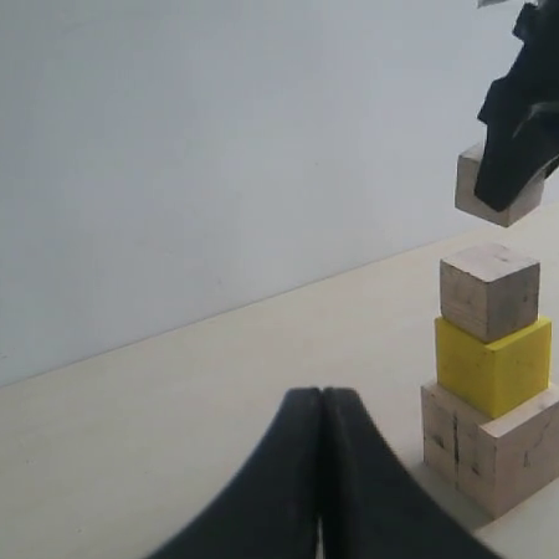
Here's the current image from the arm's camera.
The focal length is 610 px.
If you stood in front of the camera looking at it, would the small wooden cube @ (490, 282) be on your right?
no
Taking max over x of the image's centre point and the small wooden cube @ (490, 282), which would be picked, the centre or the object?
the object
